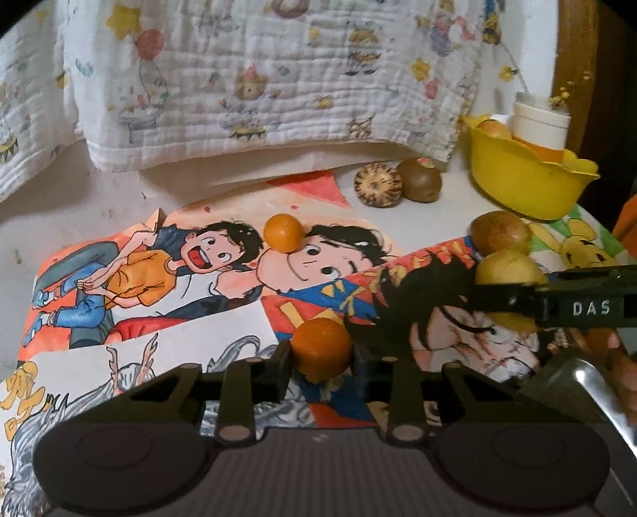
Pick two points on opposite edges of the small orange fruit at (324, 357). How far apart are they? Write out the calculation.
Real size: about 3.1 cm
Edges: (315, 318), (329, 379)
Size in the image = sqrt((329 - 315)^2 + (379 - 318)^2) = 63 px
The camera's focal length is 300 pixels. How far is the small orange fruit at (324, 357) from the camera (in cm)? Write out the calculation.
Distance from the camera = focal length * real size / size in the image = 300 * 3.1 / 63 = 14.8 cm
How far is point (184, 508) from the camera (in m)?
0.034
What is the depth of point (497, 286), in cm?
14.9
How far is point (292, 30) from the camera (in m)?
0.197
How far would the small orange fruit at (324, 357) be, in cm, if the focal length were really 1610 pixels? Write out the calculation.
Distance from the camera = focal length * real size / size in the image = 1610 * 3.1 / 63 = 79.2 cm
